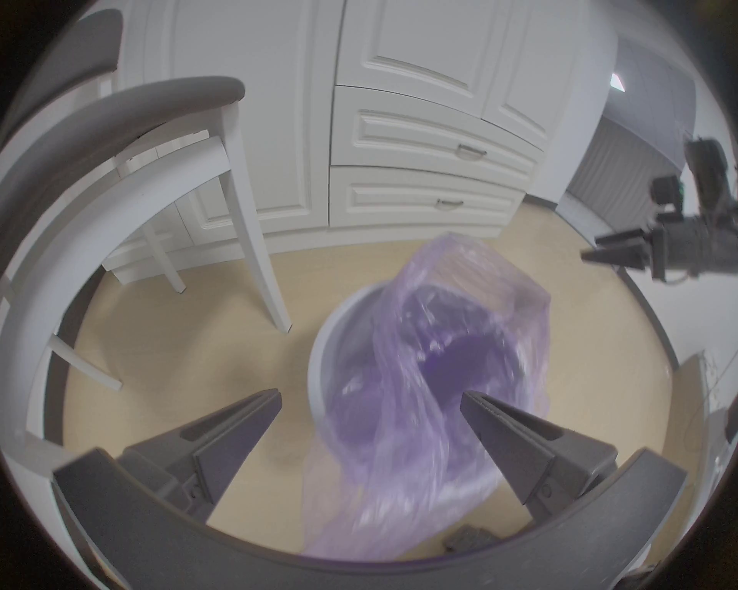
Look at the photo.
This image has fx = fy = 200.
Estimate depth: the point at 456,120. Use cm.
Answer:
38.2 centimetres
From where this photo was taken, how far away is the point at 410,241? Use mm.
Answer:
708 millimetres
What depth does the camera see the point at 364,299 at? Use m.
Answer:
0.218 metres
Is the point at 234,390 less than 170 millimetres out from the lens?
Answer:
no
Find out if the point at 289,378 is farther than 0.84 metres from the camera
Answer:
no
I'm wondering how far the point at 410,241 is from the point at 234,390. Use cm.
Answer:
68.8 centimetres
